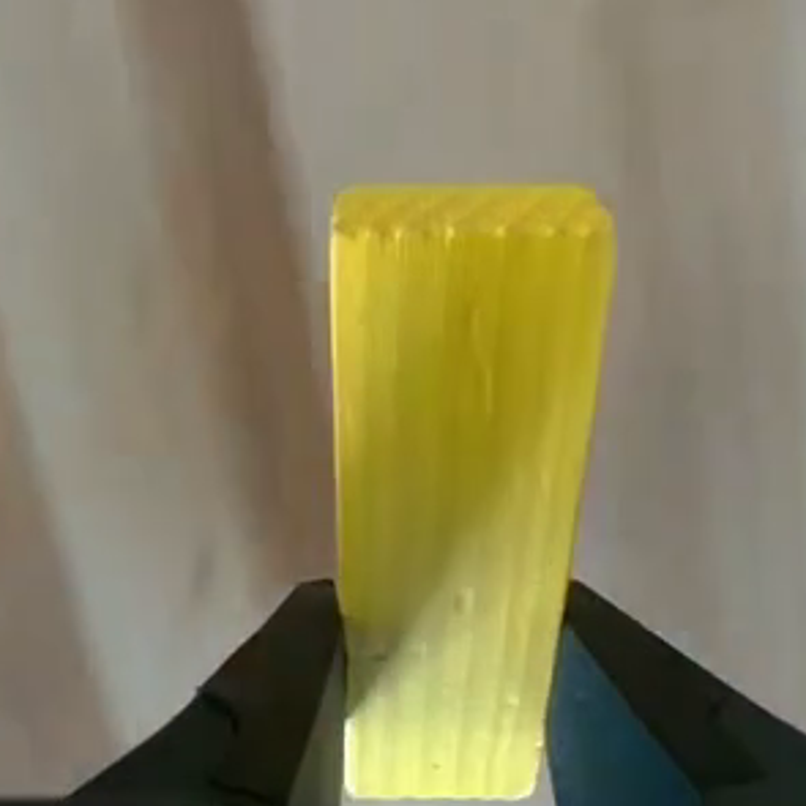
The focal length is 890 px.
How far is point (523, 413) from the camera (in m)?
0.082
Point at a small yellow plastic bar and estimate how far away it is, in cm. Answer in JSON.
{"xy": [474, 266], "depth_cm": 7.6}
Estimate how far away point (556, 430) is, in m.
0.083
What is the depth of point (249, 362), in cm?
12.7
